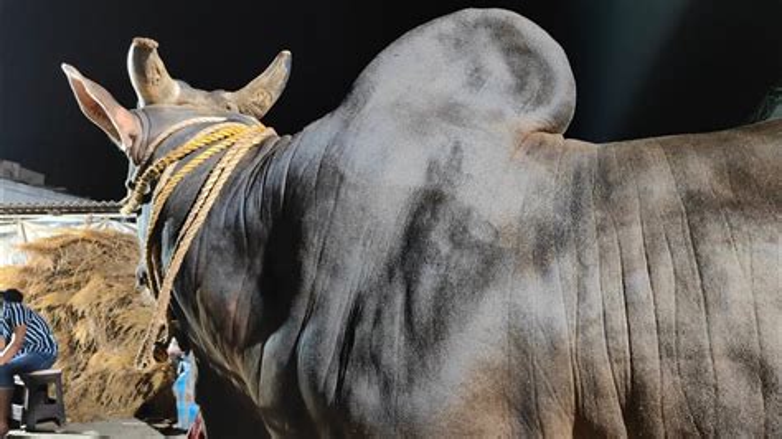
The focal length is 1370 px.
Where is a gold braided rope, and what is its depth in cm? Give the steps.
Location: (193, 228)
Endpoints: (136, 365), (246, 127)
Span in the image = √((246 - 136)² + (365 - 127)²) = 262 px
Actual span ≈ 64.0 cm
Depth = focal length × actual span / span in the image = 1370 × 64.0 / 262 = 334.7 cm
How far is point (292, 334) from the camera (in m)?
3.00
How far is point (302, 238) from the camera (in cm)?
301.1
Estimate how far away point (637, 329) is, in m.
2.65
